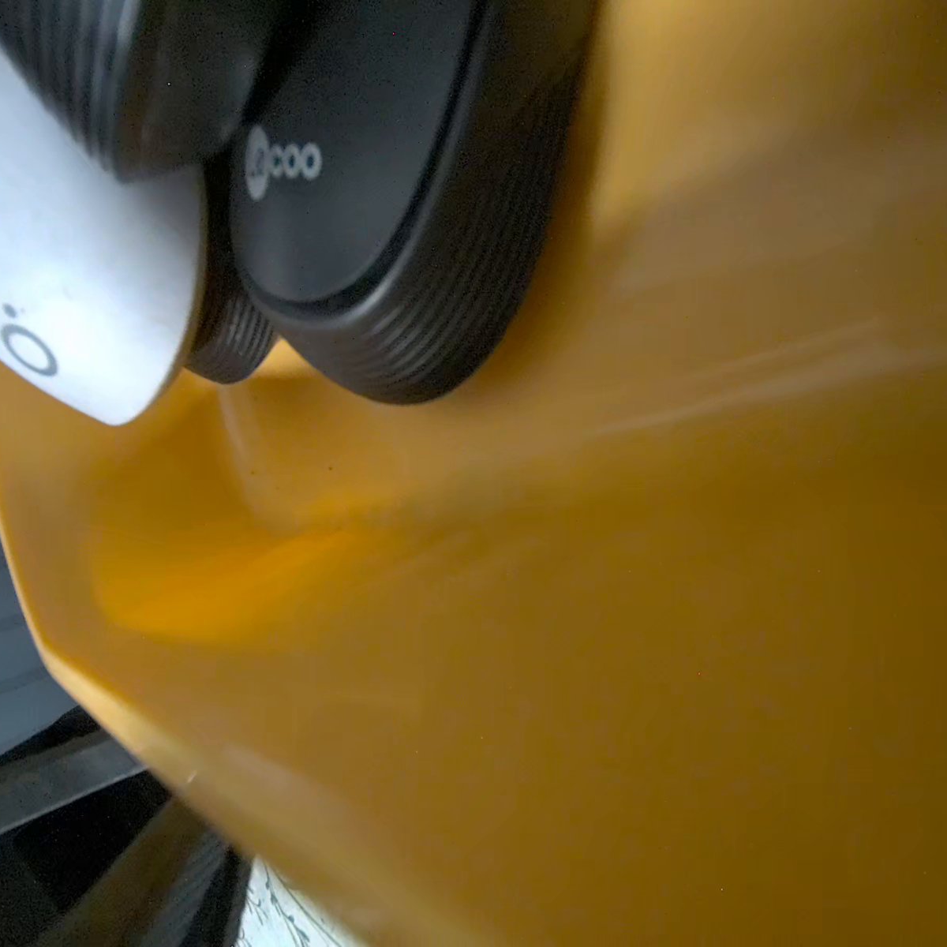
Q: To aim straight at the black mouse near (x=367, y=206), how far up or down in the tool frame should the gripper travel? Answer in cm. Use a full sentence.
A: Seen from the wrist camera, the black mouse near (x=367, y=206) sits off the gripper axis vertically, at 8.5 cm up.
Q: How far away from the viewer does the black mouse near (x=367, y=206) sit? Answer in cm. Use a full sentence.
A: The black mouse near (x=367, y=206) lies at roughly 6.0 cm from the camera.
Q: Left/right offset of the black mouse near (x=367, y=206) with respect to the end effector? Answer in cm. Use a full sentence.
A: To be in line with the black mouse near (x=367, y=206), the fingertips should slide 0.7 cm to the left.
